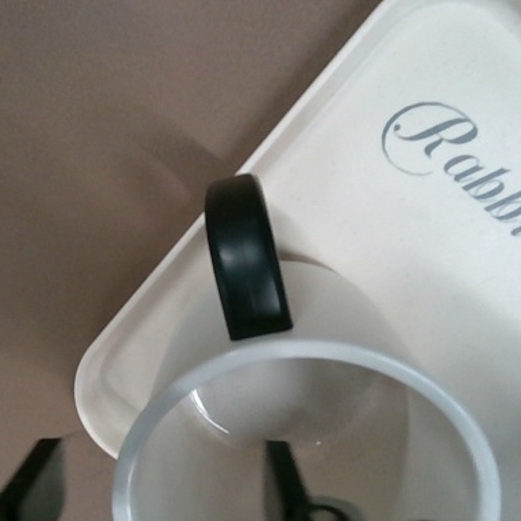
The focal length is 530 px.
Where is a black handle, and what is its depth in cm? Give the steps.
Pixel: (246, 256)
Opposite edges: (211, 264), (276, 250)
Apparent size = sqrt((276 - 211)^2 + (264 - 250)^2) = 66 px
Actual size: about 1.6 cm
Distance from the camera = focal length * actual size / apparent size = 530 * 1.6 / 66 = 12.8 cm
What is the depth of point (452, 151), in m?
0.185
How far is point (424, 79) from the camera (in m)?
0.178
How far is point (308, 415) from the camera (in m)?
0.219
